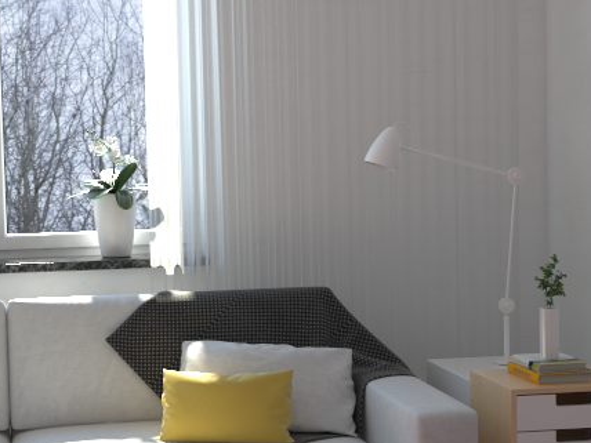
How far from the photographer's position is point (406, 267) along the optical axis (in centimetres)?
426

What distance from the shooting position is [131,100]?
14.3 ft

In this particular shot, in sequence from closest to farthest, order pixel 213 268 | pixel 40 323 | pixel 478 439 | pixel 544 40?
pixel 478 439, pixel 40 323, pixel 213 268, pixel 544 40

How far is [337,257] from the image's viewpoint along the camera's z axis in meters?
4.23

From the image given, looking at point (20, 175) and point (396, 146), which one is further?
point (20, 175)

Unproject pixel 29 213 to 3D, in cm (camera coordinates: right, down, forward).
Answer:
(-95, -3, 431)

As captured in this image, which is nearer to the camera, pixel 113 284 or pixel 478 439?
pixel 478 439

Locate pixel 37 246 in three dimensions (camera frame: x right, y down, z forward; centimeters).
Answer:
(-91, 9, 428)

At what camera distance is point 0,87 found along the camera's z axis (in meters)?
4.24

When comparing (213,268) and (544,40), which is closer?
(213,268)

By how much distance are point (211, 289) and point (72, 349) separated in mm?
606

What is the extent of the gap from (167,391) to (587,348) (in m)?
1.49

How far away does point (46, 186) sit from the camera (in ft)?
14.2

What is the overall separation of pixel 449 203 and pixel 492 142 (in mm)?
254

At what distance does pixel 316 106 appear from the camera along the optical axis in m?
4.19

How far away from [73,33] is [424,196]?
1.35m

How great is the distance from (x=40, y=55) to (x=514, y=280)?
1.83 meters

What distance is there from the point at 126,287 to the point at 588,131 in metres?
1.60

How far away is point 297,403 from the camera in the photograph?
140 inches

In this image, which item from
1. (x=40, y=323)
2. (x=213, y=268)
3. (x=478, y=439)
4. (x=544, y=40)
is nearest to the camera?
(x=478, y=439)

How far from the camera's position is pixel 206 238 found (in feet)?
13.5

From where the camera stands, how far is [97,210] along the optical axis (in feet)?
13.7

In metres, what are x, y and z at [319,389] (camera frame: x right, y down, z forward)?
(0.07, 0.49, 3.60)
